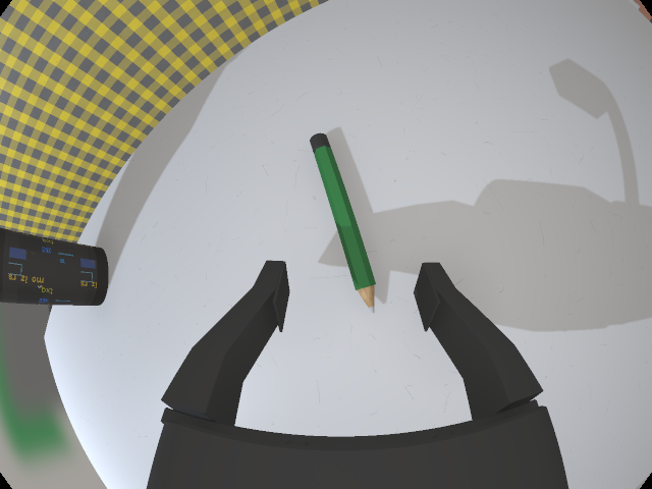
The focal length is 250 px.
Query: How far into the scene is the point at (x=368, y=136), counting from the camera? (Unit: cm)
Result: 14.0 cm
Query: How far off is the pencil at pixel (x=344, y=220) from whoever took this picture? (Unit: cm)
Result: 12.6 cm
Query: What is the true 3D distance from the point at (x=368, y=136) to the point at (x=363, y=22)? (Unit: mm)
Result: 135 mm
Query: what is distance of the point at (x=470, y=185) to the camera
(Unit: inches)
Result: 4.8 in
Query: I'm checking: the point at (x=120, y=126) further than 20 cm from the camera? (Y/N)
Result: Y
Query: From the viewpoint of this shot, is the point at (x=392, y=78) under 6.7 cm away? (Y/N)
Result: N
